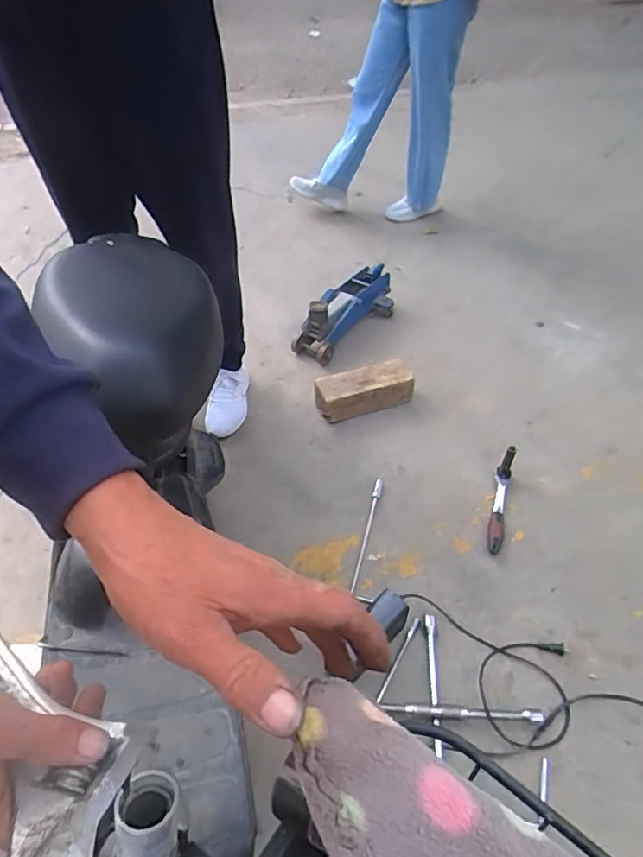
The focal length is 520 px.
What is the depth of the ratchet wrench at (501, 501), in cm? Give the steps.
Opposite edges: (508, 446), (493, 556)
True size across the line of sight ≈ 24.5 cm
Size in the image = sqrt((508 - 493)^2 + (556 - 446)^2) = 111 px
Distance from the camera = focal length * true size / size in the image = 520 * 24.5 / 111 = 114.8 cm
